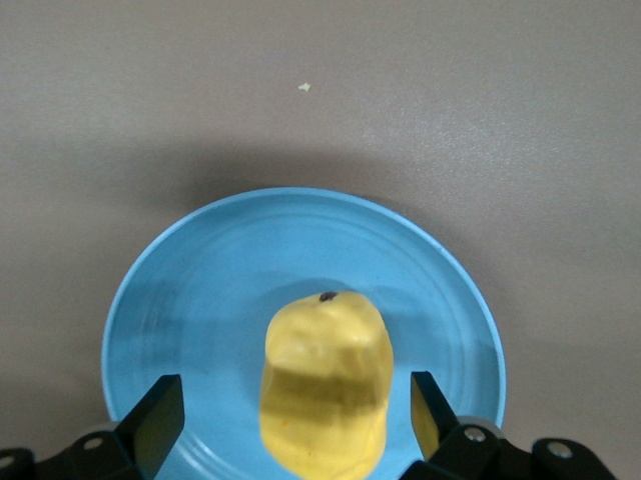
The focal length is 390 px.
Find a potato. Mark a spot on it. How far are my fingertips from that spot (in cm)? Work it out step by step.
Where the fingertips would meet: pixel (297, 382), depth ≈ 16.4 cm
Potato: pixel (326, 384), depth ≈ 15.4 cm
Ahead = object depth − fingertip depth = 15.4 − 16.4 = -1.0 cm
Right of the fingertips ≈ 1.2 cm
Down from the fingertips ≈ -0.3 cm
Total distance = √(ahead² + right² + down²) = √((-1.0)² + 1.2² + (-0.3)²) = 1.6 cm
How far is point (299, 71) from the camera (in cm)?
18.1
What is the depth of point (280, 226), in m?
0.18
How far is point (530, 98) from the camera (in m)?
0.17
